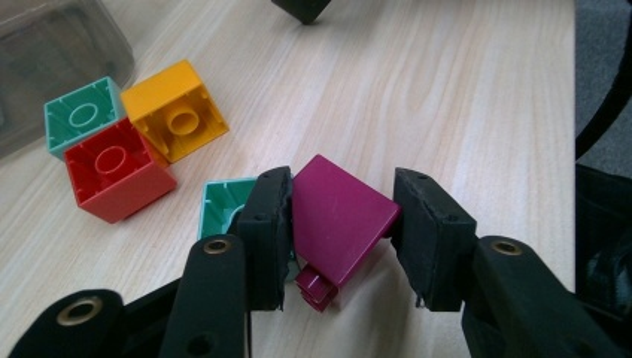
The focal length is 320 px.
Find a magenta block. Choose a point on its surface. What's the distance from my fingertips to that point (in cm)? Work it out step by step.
Where the fingertips would meet: pixel (343, 200), depth ≈ 11.4 cm
Magenta block: pixel (339, 220), depth ≈ 9.1 cm
Ahead = object depth - fingertip depth = 9.1 - 11.4 = -2.3 cm
Right of the fingertips ≈ -0.3 cm
Down from the fingertips ≈ 0.4 cm
Distance = √(ahead² + right² + down²) = √((-2.3)² + (-0.3)² + 0.4²) = 2.4 cm
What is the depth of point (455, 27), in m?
0.171
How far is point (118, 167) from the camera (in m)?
0.127
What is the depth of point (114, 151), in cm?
13.3
